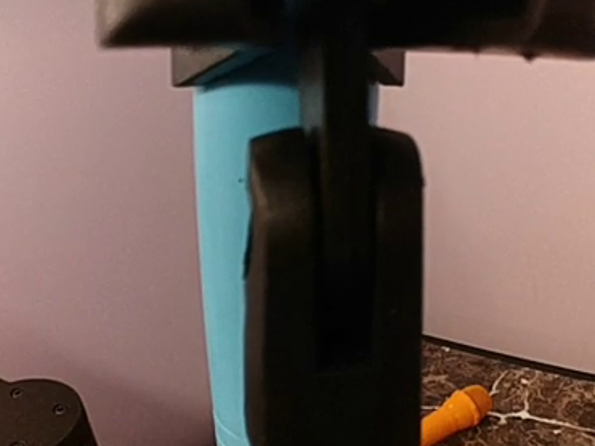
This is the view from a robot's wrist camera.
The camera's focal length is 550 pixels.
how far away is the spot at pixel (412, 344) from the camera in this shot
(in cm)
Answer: 6.2 centimeters, roughly.
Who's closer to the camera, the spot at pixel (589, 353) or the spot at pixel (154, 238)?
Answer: the spot at pixel (589, 353)
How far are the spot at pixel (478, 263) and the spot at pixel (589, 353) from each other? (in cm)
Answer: 20.0 centimeters
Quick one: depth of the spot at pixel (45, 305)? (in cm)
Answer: I'd estimate 69.2 centimeters.
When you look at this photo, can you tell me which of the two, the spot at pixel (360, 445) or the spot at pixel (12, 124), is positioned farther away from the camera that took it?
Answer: I think the spot at pixel (12, 124).
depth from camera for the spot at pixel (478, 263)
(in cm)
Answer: Its depth is about 73.8 centimeters.
